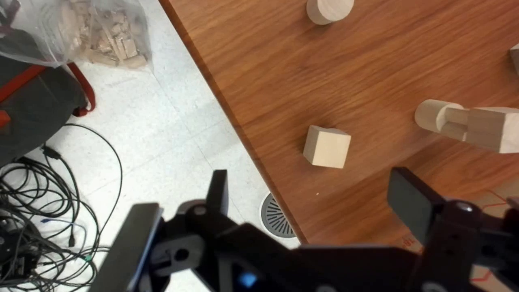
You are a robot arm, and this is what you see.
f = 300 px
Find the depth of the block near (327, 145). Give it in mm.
Its depth is about 252 mm.

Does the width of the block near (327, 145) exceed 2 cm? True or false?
True

